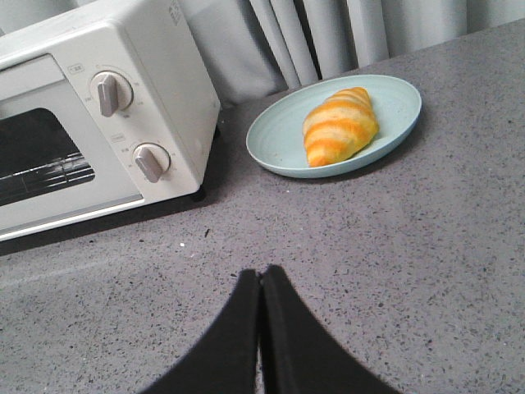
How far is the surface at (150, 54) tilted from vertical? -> Approx. 0 degrees.
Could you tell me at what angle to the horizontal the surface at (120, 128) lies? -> Approx. 89 degrees.
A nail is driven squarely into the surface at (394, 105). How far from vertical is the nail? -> Approx. 20 degrees.
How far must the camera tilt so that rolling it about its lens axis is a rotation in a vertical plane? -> Approx. 36 degrees.
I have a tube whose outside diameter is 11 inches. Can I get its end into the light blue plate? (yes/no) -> No.
